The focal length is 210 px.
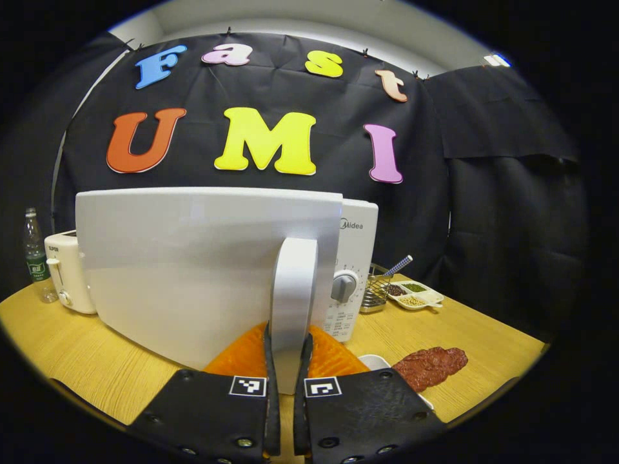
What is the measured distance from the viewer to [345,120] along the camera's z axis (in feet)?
2.240

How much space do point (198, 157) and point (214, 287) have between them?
1.975 ft

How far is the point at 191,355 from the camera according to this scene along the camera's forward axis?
0.445ft

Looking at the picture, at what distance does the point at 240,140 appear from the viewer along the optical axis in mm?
589

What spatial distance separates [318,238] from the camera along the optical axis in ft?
0.389

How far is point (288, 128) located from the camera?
630mm

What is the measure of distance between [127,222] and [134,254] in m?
0.029

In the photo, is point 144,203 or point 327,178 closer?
point 144,203

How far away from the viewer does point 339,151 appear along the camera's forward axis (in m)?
0.677

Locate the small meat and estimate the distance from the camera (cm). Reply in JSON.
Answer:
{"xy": [428, 366], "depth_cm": 14.1}

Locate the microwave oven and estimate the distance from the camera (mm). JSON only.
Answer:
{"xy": [357, 232], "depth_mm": 231}

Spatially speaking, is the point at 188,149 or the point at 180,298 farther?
the point at 188,149

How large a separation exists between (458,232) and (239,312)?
99.6 centimetres

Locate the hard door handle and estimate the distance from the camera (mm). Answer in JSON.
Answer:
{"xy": [293, 303], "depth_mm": 98}

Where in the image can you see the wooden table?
[73,361]

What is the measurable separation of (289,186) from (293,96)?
0.424 metres

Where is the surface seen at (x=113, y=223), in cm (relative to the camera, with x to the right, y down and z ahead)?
(-15.5, -0.8, 10.9)

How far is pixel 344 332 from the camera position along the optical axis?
27.8 cm

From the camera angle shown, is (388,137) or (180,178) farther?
(388,137)

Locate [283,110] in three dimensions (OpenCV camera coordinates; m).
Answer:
(-0.081, -0.499, 0.622)

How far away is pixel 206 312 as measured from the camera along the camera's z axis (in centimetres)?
12.7
